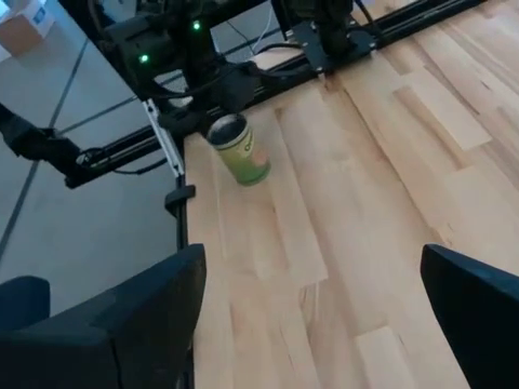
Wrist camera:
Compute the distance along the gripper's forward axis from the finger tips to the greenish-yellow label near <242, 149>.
43 centimetres.

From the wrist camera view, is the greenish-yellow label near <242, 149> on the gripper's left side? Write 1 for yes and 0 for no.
1

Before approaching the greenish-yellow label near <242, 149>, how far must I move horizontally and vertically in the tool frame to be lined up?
Left by 8 centimetres, down by 6 centimetres.

